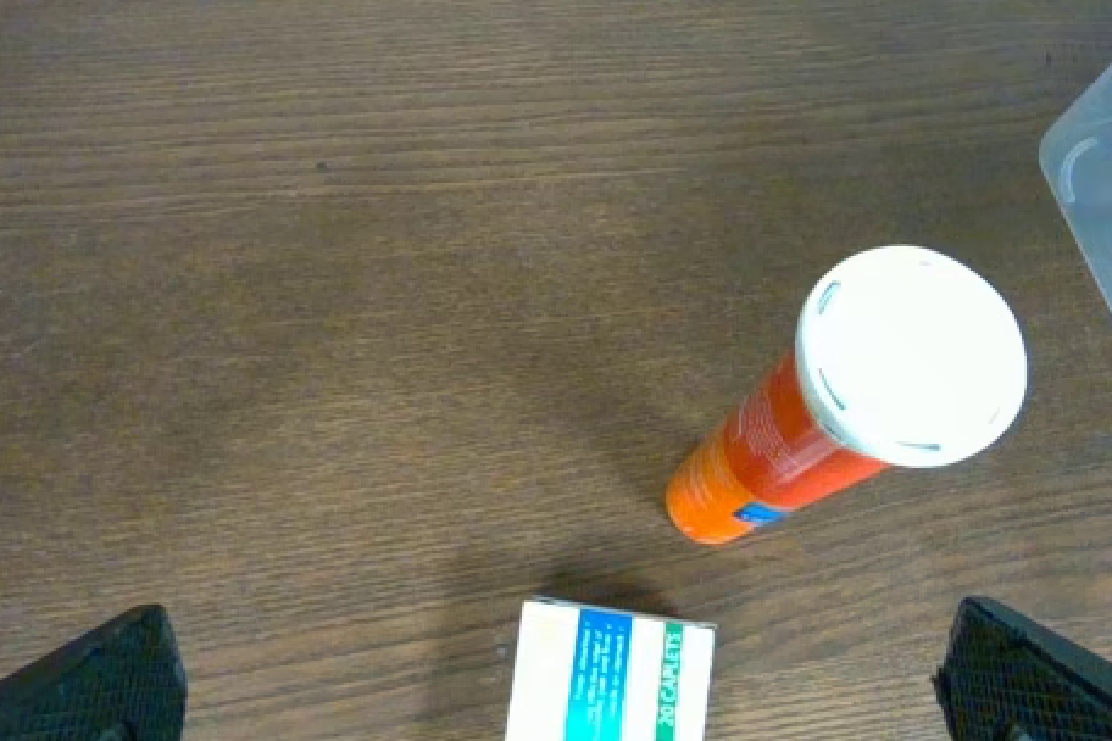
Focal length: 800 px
Query: How far should the jaws open to grab the white cap seen at x=913, y=364? [inches] Tell me briefly.
Result: Around 1.3 inches, I'd say.
Query: The white cap seen at x=913, y=364 — depth? [inches] Tell me briefly.
Result: Estimated at 4.6 inches.
